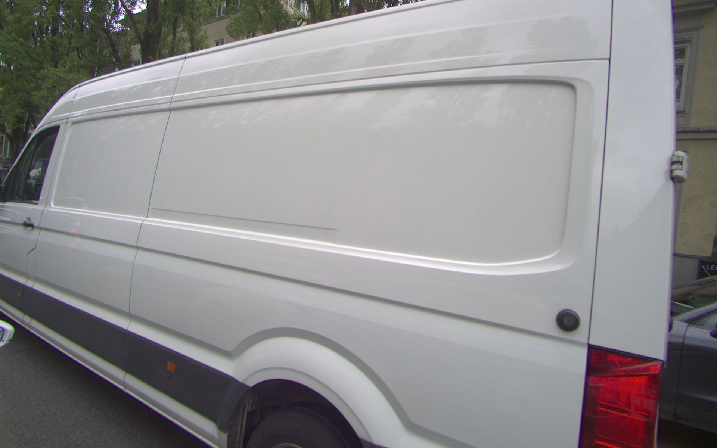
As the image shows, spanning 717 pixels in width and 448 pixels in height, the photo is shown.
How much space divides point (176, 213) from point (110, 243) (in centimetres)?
72

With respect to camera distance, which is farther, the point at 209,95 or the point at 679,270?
the point at 209,95

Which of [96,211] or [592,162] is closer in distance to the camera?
[592,162]

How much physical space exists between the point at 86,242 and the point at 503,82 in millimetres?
2915

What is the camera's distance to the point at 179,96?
237 cm

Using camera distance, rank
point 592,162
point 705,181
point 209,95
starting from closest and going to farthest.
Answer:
1. point 705,181
2. point 592,162
3. point 209,95

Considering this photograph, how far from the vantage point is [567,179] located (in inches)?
40.6

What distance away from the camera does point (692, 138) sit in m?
1.09

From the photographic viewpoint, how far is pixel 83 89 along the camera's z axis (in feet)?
10.4

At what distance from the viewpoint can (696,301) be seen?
3.32ft

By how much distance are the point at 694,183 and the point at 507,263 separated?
55 centimetres

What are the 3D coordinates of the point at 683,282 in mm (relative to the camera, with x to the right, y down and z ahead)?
(936, 136, 1067)

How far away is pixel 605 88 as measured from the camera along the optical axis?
3.29 ft

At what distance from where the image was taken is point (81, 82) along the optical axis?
3251 millimetres

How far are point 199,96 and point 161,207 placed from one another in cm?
70

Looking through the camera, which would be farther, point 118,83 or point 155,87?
point 118,83

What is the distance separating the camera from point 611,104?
1.01 meters

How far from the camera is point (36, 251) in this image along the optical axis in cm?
308

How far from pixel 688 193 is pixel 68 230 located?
364cm

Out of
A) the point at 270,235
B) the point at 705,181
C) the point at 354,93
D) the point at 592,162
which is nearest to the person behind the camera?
the point at 705,181

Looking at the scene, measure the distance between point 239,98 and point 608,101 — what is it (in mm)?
1736

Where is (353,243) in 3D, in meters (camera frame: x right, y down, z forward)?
(-0.03, 0.04, 1.59)

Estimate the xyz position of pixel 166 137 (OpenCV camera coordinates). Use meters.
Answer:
(-1.24, -0.59, 2.36)
